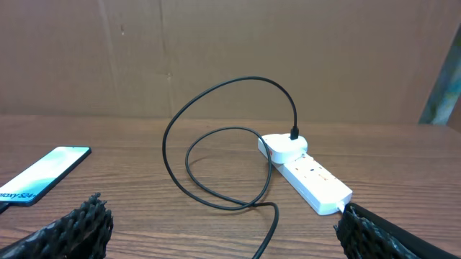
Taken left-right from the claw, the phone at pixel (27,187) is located 32.0 cm to the left.
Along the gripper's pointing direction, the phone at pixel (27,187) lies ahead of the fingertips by 22.2 cm.
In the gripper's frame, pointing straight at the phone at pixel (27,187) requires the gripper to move down.
